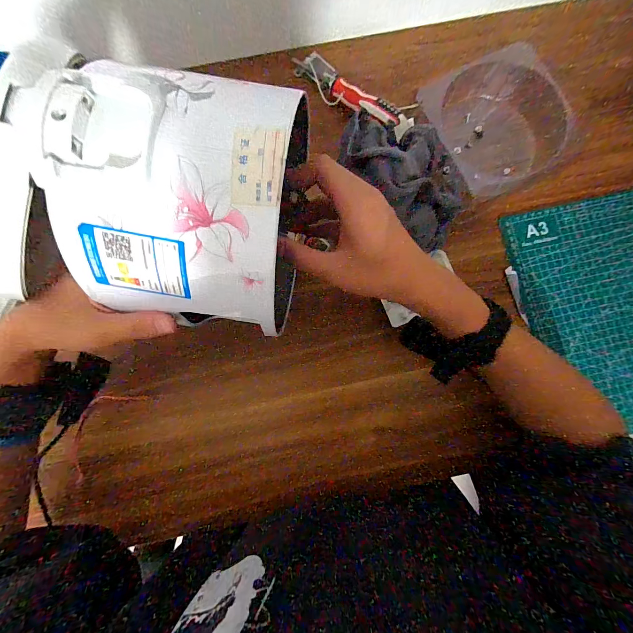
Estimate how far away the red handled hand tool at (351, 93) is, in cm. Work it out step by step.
Edge pixels: (292, 58), (404, 135)
True size across the view ≈ 17.6 cm
Size in the image = √((404 − 292)² + (135 − 58)²) = 136 px
Focal length ≈ 300 px
Depth = focal length × true size / size in the image = 300 × 17.6 / 136 = 38.8 cm
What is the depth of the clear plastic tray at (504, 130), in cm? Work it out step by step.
Edge pixels: (465, 64), (533, 178)
True size across the view ≈ 18.0 cm
Size in the image = √((533 − 465)² + (178 − 64)²) = 133 px
Depth = focal length × true size / size in the image = 300 × 18.0 / 133 = 40.6 cm
